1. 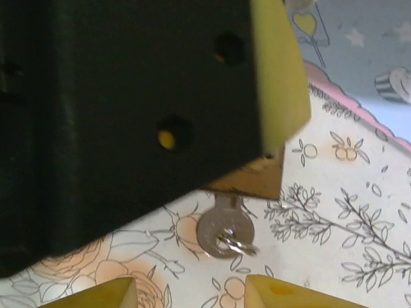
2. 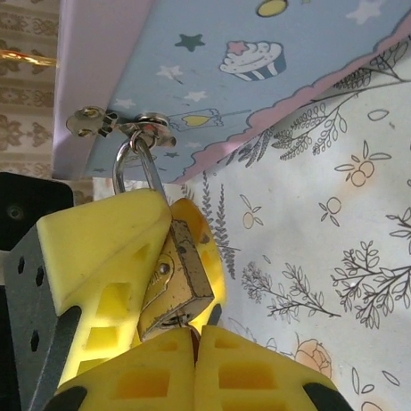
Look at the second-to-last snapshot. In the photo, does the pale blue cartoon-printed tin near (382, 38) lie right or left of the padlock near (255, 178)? right
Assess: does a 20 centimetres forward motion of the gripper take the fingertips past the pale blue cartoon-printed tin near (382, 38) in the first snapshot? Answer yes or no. yes
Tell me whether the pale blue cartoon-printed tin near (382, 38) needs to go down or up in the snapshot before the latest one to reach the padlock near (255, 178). down
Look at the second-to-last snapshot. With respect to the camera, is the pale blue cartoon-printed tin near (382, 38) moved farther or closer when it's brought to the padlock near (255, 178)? closer
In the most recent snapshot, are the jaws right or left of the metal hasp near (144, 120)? right
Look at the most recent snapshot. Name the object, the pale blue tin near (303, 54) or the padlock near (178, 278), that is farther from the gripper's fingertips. pale blue tin
